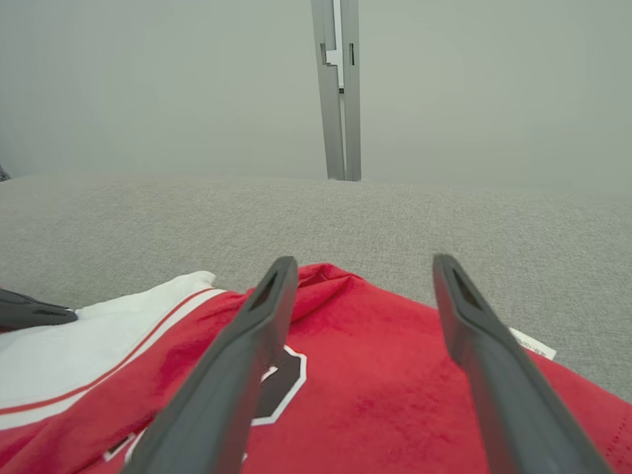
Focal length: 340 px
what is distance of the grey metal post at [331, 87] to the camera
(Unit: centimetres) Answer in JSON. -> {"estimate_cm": 66.1}
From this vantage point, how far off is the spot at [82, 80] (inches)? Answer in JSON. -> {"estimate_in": 31.7}
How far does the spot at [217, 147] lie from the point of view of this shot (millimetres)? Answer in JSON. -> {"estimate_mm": 802}
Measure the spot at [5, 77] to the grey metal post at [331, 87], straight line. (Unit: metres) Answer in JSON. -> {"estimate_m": 0.803}
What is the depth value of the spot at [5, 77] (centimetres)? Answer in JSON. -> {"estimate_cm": 86.0}
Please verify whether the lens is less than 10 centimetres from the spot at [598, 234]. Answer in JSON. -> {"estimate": false}
